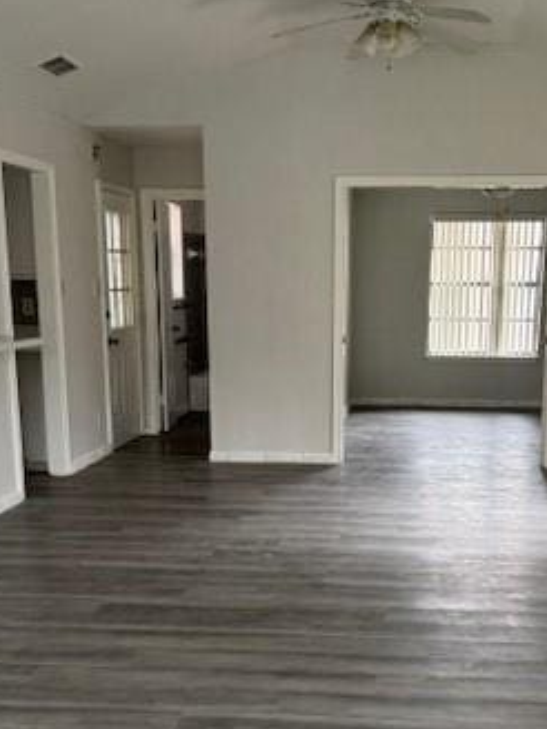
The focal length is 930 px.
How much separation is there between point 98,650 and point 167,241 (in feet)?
18.8

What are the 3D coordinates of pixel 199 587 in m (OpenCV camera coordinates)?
(-0.36, 1.07, 4.40)

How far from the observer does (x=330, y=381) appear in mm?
7292

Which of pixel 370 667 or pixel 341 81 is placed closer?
pixel 370 667

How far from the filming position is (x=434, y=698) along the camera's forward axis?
3145 mm

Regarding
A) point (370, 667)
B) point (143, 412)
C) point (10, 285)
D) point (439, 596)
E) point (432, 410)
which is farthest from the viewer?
point (432, 410)

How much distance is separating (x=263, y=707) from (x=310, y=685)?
24cm

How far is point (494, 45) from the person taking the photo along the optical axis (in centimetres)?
687

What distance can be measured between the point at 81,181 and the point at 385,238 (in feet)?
14.5

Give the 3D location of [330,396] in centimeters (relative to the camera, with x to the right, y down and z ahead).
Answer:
(45, 26, 731)

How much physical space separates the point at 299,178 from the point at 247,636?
13.9 feet

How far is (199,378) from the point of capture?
10.2m

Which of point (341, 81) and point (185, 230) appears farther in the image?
point (185, 230)

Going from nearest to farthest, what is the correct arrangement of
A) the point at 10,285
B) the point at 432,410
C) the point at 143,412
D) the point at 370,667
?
the point at 370,667
the point at 10,285
the point at 143,412
the point at 432,410

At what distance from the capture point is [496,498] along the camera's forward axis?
614cm

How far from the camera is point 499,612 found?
3.99 m

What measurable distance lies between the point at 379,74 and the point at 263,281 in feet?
5.57

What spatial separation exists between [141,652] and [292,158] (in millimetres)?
4475

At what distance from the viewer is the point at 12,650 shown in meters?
3.68

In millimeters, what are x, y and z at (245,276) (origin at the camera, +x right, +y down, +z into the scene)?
(-203, -655, 7311)

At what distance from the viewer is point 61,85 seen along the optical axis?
6442 mm

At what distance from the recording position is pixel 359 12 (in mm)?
6012

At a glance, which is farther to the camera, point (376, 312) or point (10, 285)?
point (376, 312)
